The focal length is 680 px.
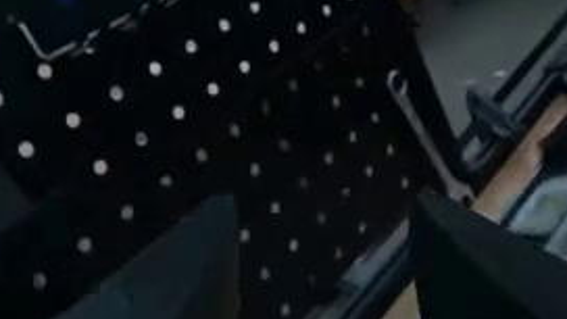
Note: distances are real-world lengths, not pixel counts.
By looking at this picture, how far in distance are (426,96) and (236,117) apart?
0.210 metres

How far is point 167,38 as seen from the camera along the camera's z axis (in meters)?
0.423

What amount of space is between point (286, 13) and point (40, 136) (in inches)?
8.03

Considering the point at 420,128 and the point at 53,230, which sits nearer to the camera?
the point at 53,230

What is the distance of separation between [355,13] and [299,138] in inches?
4.65

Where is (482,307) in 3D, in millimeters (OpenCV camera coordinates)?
(24, 18, 85)

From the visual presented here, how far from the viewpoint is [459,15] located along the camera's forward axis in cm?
356.9

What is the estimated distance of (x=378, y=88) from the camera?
553 mm

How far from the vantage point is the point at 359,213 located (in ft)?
1.759

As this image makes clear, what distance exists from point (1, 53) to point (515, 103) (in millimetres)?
523

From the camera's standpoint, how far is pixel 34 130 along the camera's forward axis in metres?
0.366

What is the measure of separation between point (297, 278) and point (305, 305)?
22 mm

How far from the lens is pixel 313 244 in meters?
0.503

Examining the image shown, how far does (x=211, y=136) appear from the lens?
1.457 ft

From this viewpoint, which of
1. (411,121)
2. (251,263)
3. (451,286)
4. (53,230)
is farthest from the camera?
(411,121)

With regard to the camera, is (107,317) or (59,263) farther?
(59,263)

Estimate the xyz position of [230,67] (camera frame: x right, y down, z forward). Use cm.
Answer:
(-3.6, -6.3, 45.5)

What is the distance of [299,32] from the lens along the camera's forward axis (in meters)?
0.496

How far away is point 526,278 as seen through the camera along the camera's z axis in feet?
0.253

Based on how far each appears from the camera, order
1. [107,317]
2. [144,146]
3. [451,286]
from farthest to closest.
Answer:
1. [144,146]
2. [451,286]
3. [107,317]

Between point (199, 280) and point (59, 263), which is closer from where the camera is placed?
point (199, 280)

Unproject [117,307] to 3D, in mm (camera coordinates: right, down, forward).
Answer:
(-17, 15, 68)

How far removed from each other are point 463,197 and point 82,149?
34.3 cm
